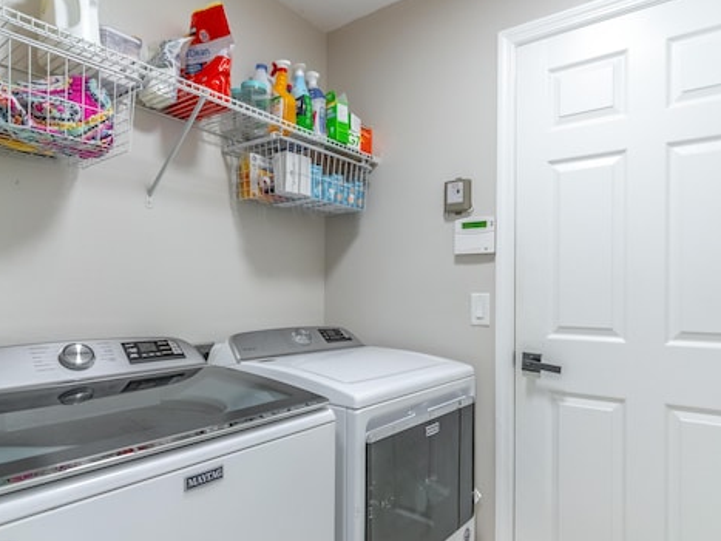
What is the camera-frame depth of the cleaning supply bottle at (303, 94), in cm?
186.6
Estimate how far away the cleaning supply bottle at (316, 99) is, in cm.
192.5
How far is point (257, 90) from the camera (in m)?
1.705
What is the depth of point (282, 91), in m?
1.795
